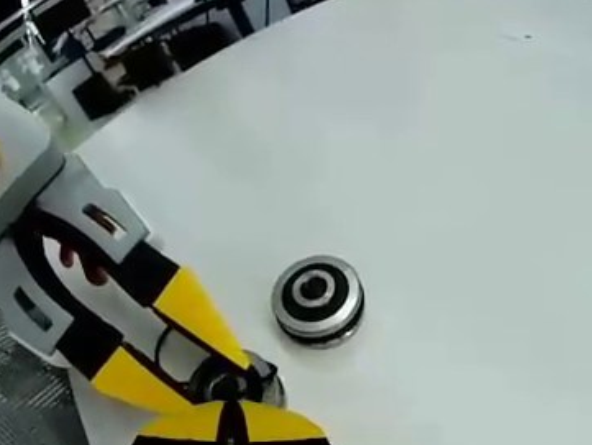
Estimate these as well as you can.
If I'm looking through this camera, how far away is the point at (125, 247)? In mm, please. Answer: Somewhere near 134 millimetres.
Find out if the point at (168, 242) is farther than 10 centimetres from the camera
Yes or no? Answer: yes
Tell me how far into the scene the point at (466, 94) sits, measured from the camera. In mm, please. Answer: 270 millimetres, roughly.
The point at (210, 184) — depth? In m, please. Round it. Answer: Estimated at 0.27 metres.
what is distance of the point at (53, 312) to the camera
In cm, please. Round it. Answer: About 11 centimetres from the camera.
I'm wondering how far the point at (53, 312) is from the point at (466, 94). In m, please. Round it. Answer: Around 0.33 metres.
